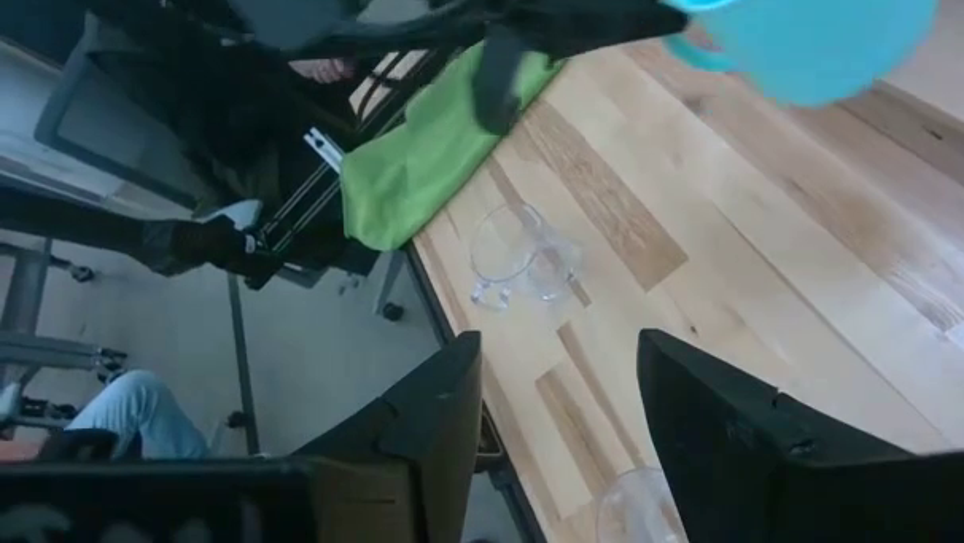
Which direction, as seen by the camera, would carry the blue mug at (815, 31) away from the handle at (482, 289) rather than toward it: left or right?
right
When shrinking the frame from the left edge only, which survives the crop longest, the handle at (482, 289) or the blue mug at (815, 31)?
the blue mug
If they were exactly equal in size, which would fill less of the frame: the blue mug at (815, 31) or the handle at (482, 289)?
the handle
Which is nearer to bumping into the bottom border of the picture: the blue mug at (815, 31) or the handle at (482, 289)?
the handle
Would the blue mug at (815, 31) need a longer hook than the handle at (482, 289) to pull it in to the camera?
no
